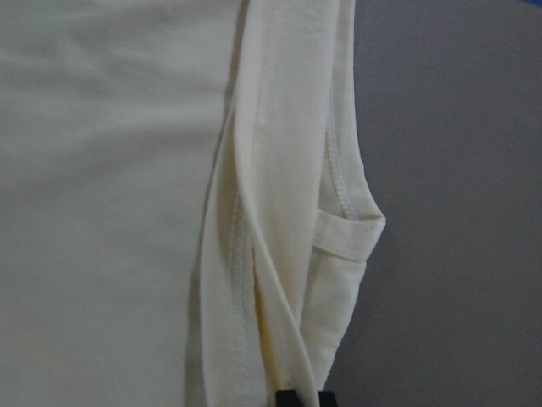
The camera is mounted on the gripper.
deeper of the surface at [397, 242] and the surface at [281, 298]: surface at [397, 242]
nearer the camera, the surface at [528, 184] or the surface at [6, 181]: surface at [6, 181]
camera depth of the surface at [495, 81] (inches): 8.5
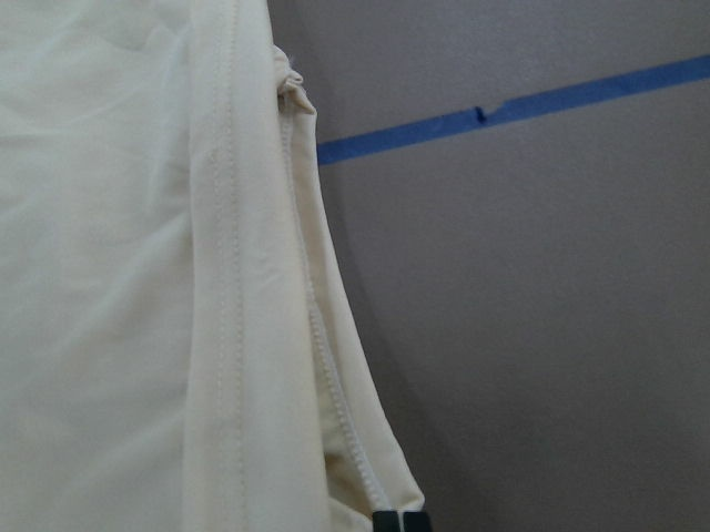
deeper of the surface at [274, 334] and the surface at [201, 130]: surface at [201, 130]
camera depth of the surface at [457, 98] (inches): 8.5
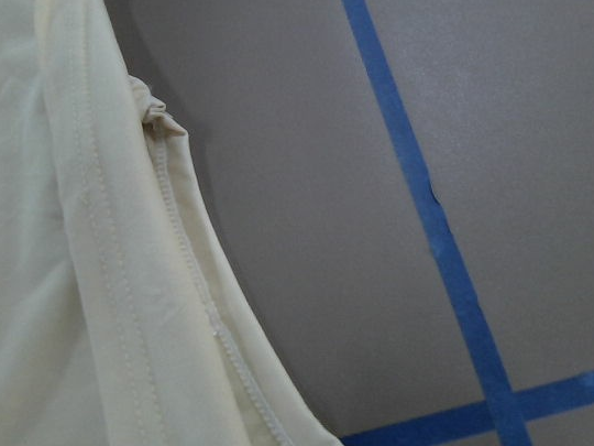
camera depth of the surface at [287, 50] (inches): 9.1
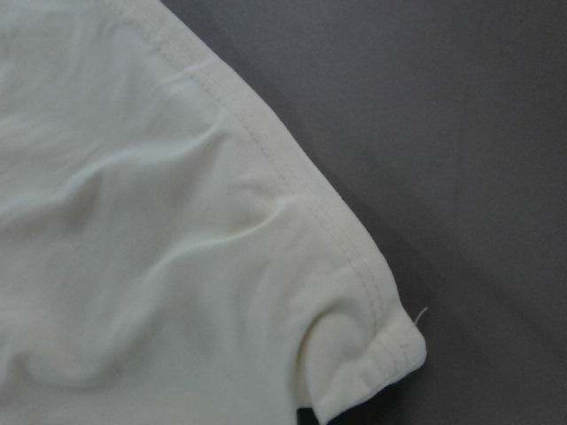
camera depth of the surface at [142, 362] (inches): 9.3
